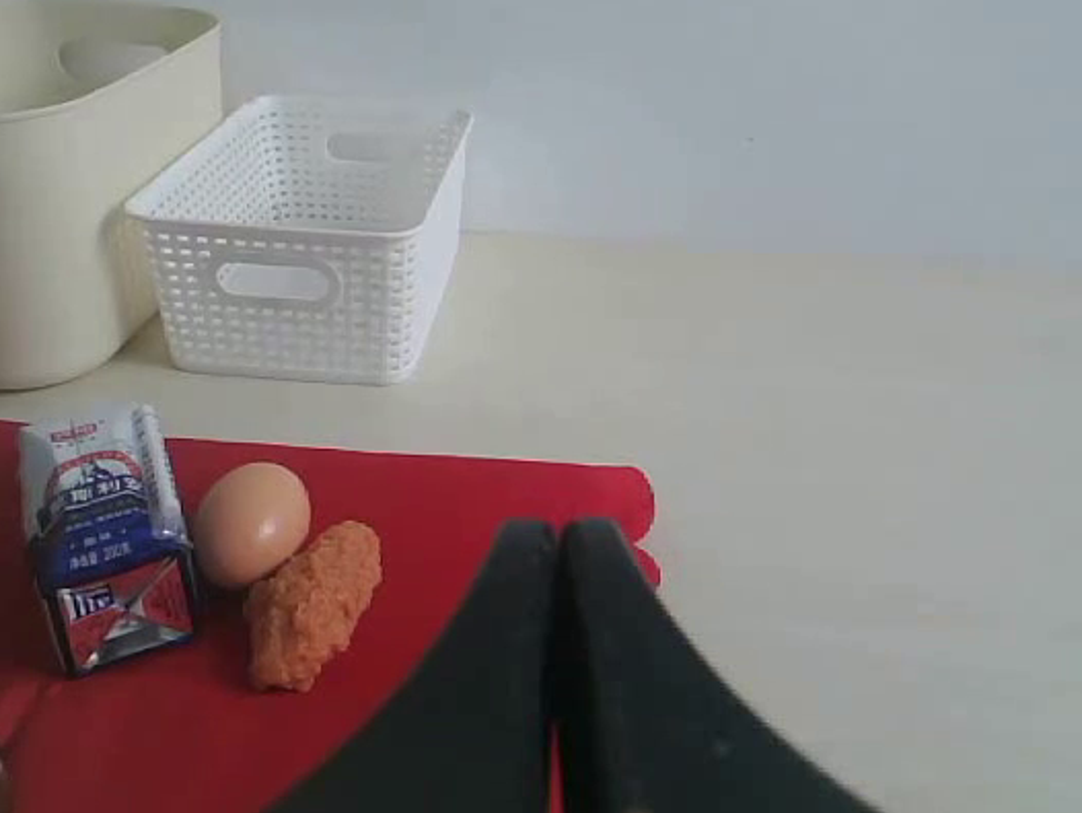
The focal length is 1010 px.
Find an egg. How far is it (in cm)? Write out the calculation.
Location: (251, 521)
Endpoints: (202, 570), (297, 475)
Apparent span = √((297 − 202)² + (570 − 475)²) = 134 px
Physical span ≈ 4.9 cm
Distance = focal length × physical span / apparent span = 1010 × 4.9 / 134 = 36.9 cm
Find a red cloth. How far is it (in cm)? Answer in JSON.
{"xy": [151, 752], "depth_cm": 32.4}
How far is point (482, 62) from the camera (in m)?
0.652
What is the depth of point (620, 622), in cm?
9.1
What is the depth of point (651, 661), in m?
0.085
